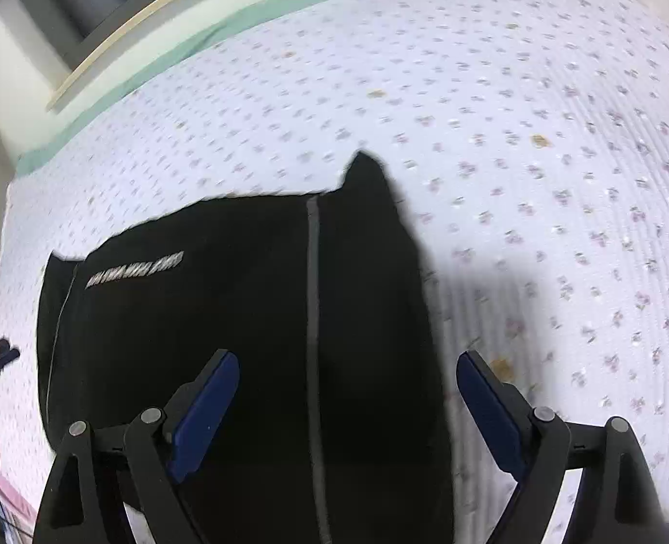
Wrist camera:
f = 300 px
Prompt: I'm checking: the spot at (537, 153) further than 10 cm from the camera?
Response: yes

Prompt: I need to know: is the spot at (261, 79) nearer the camera than the spot at (402, 186) is?
Response: no

Prompt: Range to the spot at (508, 323)?
Response: 21.6 cm

